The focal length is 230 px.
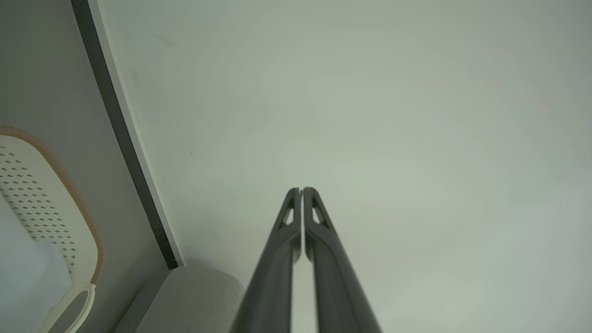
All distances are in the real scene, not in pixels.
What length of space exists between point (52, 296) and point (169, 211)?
38.4 centimetres

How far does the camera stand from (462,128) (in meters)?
0.570

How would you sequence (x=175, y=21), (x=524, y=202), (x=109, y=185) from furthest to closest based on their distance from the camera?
(x=524, y=202) → (x=109, y=185) → (x=175, y=21)

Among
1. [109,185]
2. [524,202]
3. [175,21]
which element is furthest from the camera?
[524,202]

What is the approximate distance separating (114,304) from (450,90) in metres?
1.041

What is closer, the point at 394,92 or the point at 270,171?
the point at 394,92

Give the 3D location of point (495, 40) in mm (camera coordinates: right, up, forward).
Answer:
(444, 305, 475)

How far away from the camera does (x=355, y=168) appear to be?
63.4cm

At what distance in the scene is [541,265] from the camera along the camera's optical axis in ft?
2.612

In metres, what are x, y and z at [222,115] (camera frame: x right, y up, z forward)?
(-0.186, 0.155, 0.569)

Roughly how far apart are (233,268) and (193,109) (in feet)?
1.925

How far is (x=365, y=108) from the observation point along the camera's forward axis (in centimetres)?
55.5

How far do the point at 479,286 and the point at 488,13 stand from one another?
946 mm

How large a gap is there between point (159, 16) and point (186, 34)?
0.211 feet

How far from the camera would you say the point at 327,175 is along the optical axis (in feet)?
2.119

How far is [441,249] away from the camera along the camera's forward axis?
0.772 m

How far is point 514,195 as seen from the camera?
0.659 meters

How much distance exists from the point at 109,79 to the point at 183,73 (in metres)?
0.183

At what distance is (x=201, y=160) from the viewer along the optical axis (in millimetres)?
631

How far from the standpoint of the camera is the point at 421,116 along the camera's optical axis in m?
0.561

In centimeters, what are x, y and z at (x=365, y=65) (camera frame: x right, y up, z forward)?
(15.8, 25.4, 50.9)

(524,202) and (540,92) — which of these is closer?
(540,92)
